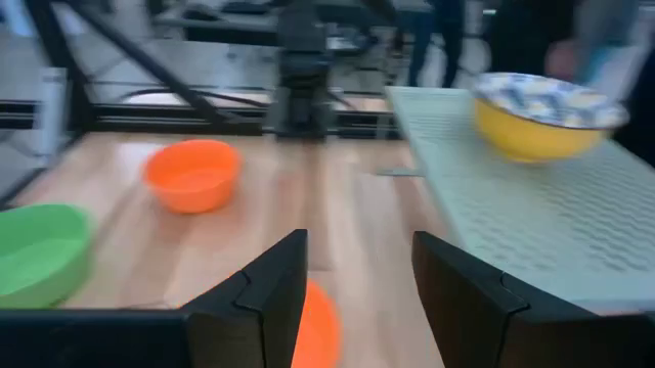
If this photo were cut into a left photo and a right photo, which one, right or left, would the top orange bowl seen at [191, 169] mostly be missing from?
=> right
After exchanging the two side halves of this picture, would the left half contain the part of the green bowl seen at [44, 229]?
=> no
